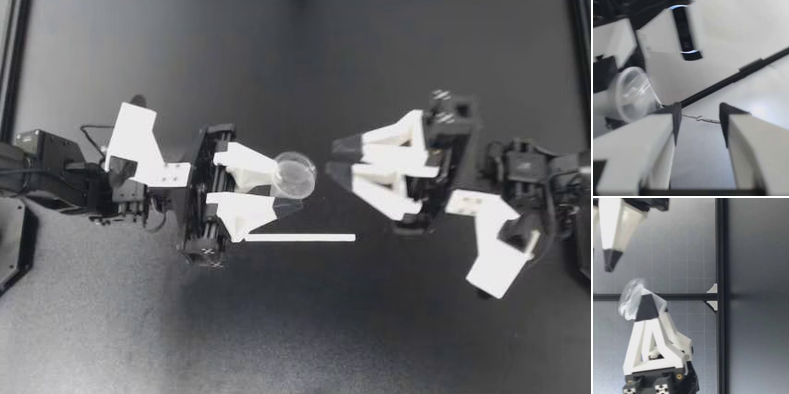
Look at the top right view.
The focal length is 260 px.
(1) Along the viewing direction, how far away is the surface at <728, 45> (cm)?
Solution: approximately 73.8 cm
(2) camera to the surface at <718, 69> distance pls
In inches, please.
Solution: approximately 29.5 in
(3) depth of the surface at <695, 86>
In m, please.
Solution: approximately 0.759 m
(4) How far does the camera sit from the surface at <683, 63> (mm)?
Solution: approximately 754 mm
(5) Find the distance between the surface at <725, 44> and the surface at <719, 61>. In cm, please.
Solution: approximately 5.0 cm
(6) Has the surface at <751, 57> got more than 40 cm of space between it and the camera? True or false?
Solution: true
